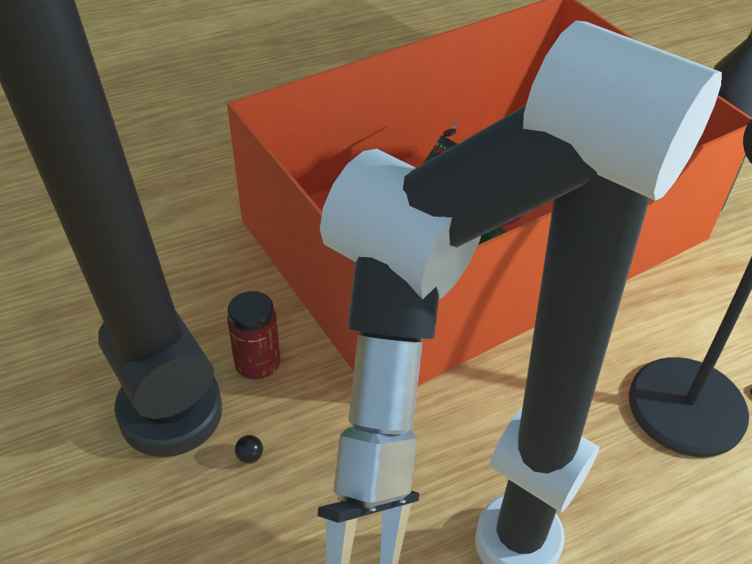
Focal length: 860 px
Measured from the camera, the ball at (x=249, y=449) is 1012 mm away.
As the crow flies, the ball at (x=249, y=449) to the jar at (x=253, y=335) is 137 mm.
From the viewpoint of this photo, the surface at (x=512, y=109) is 1498 mm away.
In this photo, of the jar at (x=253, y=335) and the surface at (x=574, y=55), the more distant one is the jar at (x=253, y=335).
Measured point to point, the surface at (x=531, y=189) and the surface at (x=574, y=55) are 76 mm apart.
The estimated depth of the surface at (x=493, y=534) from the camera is 942 mm.
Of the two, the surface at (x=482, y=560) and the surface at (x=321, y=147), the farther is the surface at (x=321, y=147).
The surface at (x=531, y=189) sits 480 mm from the camera.
